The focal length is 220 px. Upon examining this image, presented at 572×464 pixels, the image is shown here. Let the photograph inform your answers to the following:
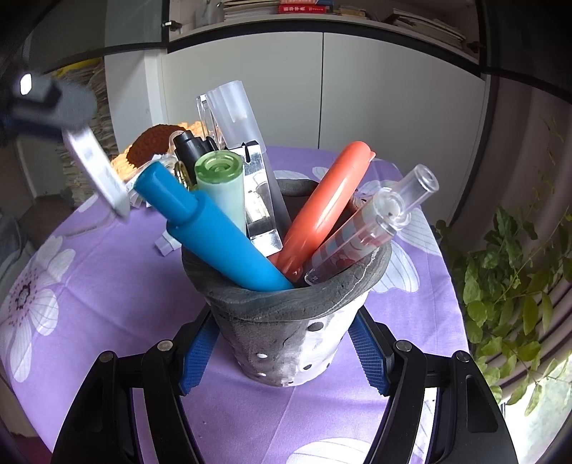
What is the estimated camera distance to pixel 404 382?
53mm

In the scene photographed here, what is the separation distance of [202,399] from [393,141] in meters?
0.702

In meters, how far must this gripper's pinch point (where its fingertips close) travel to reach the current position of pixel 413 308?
0.109

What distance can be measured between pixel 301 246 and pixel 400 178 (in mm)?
348

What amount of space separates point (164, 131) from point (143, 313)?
1.052ft

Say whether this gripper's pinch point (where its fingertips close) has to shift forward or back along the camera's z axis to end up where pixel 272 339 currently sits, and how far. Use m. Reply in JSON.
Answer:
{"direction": "back", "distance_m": 0.062}

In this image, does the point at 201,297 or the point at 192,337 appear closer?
the point at 192,337

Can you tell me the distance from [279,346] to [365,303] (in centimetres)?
11.1

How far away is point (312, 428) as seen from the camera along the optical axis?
93 mm

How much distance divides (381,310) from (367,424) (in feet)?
0.288

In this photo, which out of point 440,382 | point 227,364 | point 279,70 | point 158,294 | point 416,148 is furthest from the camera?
point 416,148

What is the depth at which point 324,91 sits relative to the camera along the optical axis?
49.1 centimetres

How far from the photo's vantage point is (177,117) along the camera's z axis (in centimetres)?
59.9

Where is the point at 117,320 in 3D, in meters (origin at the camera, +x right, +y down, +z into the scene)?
(-0.140, 0.064, 0.138)

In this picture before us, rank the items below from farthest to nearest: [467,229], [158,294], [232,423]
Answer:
[467,229]
[158,294]
[232,423]

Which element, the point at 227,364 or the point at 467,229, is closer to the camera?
the point at 227,364

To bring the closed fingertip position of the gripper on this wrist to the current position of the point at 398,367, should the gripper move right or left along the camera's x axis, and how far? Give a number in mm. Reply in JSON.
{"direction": "right", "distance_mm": 41}

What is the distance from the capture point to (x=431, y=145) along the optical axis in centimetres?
51.4

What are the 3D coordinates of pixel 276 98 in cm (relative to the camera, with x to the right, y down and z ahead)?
(-2.2, -41.4, 52.7)

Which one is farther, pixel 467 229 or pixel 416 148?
pixel 467 229

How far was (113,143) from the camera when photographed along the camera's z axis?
70.6 centimetres

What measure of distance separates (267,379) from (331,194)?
0.325ft

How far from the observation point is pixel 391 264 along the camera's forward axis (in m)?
0.190

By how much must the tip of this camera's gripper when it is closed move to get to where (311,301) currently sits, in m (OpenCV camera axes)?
(0.006, -0.022, -0.076)

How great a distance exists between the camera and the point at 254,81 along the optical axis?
0.497 metres

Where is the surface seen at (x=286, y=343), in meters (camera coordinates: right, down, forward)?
(0.001, 0.033, 0.069)

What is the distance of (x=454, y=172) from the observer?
542mm
